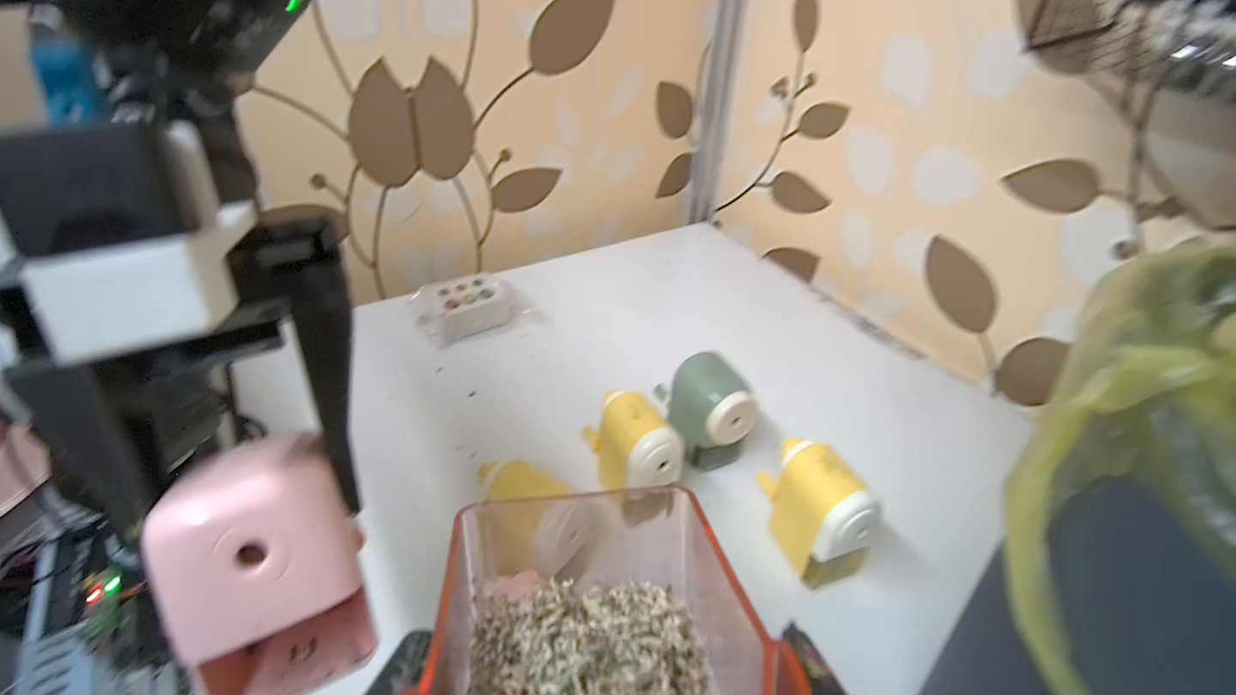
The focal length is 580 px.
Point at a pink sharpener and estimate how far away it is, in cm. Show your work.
Pixel: (250, 545)
Endpoints: (208, 460), (309, 690)
Size in the image = sqrt((309 - 208)^2 + (690 - 460)^2) = 251 px
Physical size: about 7.8 cm
Depth = focal length * physical size / size in the image = 580 * 7.8 / 251 = 18.0 cm
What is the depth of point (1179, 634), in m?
0.18
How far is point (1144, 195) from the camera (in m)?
0.51
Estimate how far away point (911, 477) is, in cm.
52.4
